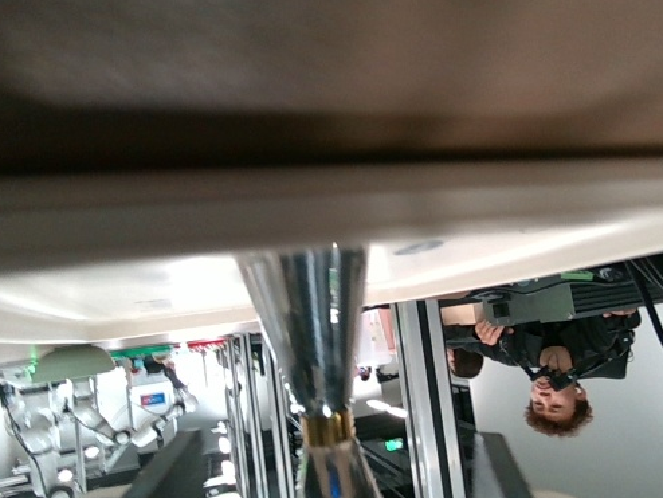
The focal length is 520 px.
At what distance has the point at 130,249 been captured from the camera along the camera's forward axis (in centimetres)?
6.8

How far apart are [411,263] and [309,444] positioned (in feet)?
0.536

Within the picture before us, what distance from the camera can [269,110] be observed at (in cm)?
6.2

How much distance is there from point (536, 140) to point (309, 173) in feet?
0.129

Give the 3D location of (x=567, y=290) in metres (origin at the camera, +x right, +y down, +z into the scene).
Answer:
(0.206, 0.036, 0.439)

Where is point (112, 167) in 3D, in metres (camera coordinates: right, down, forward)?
(-0.029, -0.011, 0.073)

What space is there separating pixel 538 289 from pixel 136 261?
1.490ft

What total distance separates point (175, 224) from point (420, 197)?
0.114ft

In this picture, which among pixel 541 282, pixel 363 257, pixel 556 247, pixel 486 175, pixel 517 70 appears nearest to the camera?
pixel 517 70

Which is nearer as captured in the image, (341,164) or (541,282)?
(341,164)

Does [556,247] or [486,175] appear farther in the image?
[556,247]

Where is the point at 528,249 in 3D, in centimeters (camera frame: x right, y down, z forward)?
(9.2, 0.0, 23.8)

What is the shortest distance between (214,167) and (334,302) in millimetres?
40

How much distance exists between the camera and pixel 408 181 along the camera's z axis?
7.9 centimetres

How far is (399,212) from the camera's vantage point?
3.04 inches

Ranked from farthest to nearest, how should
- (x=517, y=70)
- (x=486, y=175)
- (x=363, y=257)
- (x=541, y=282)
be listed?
(x=541, y=282) → (x=363, y=257) → (x=486, y=175) → (x=517, y=70)

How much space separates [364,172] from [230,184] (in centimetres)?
2.0

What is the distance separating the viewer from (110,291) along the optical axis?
21.8 centimetres

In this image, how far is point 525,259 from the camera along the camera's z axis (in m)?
0.251

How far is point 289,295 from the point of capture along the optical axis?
10.5 centimetres

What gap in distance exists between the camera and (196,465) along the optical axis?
145mm

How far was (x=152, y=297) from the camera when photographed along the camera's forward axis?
0.818 feet
